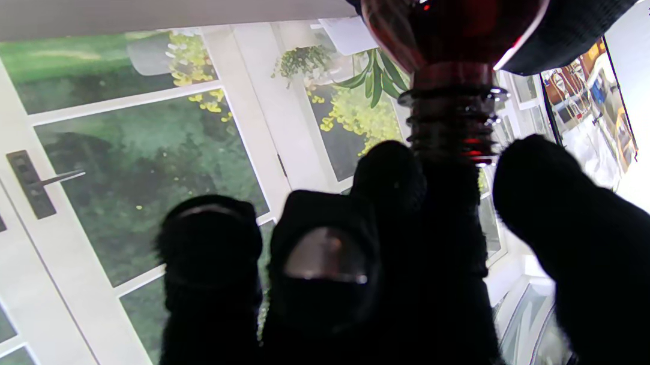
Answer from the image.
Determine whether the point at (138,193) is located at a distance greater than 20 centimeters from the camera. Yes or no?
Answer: Yes
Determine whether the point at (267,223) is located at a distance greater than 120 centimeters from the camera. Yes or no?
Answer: No
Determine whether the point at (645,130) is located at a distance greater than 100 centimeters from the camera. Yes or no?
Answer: Yes
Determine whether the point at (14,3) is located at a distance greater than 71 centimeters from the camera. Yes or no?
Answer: No
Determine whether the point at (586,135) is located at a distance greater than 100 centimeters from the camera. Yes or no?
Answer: Yes
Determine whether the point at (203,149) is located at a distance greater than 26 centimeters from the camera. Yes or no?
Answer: Yes
